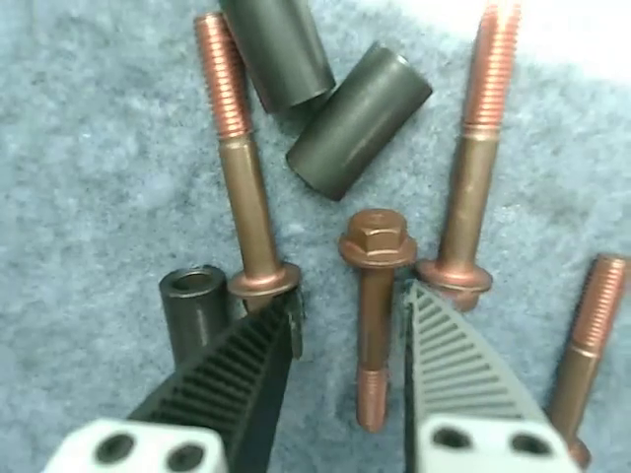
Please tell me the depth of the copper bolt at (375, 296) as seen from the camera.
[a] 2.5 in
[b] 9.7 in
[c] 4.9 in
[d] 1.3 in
c
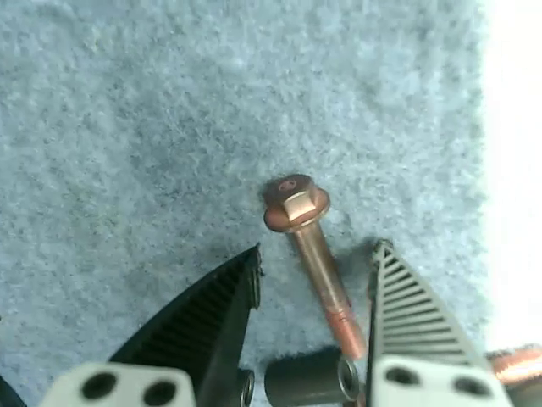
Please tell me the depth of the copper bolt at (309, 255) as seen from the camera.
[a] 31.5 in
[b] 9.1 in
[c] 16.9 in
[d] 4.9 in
d
